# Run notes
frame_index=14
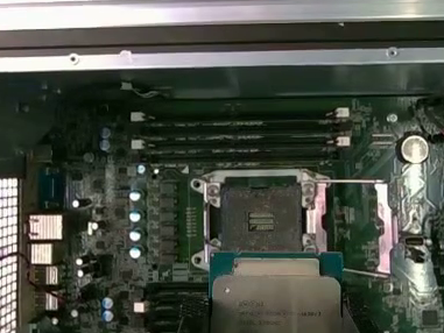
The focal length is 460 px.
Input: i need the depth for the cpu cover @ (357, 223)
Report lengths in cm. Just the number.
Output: 33.8
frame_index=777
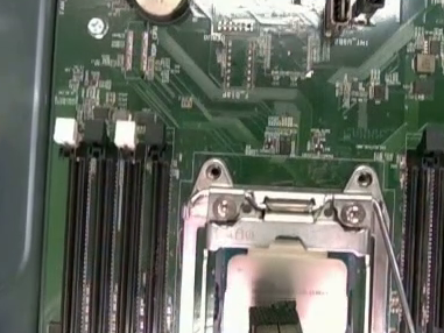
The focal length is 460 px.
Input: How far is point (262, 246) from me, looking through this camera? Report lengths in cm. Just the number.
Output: 16.6
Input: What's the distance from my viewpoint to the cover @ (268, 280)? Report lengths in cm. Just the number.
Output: 16.6
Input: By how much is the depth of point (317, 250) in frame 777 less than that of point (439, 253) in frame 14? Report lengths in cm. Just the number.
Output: 16.8
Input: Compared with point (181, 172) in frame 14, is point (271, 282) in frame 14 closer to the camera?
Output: Yes.
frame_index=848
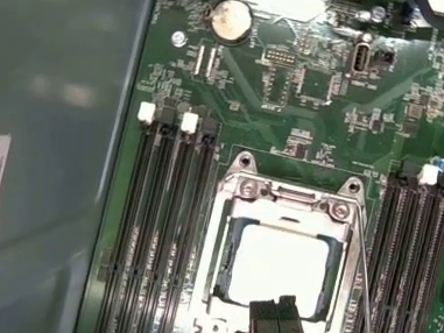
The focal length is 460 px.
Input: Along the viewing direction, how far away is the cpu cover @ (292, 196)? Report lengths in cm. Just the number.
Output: 22.5
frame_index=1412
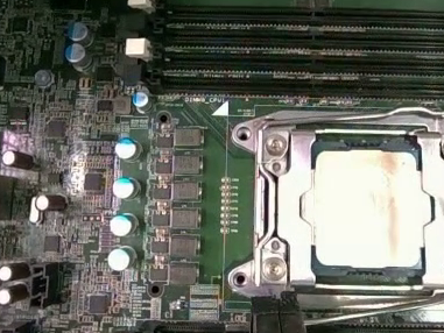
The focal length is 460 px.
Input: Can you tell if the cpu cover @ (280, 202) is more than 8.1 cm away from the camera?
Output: Yes.
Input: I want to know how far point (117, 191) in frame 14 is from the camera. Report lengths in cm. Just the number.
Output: 35.2
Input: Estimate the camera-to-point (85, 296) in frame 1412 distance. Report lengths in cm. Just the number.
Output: 18.1
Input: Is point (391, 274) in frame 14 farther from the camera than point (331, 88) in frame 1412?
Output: Yes.
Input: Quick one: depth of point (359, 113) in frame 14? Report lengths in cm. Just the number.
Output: 33.8
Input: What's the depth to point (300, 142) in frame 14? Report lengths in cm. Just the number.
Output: 33.9
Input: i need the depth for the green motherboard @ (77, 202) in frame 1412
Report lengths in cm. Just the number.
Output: 18.4
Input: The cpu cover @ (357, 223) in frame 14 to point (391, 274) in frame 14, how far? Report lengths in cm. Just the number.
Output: 4.4
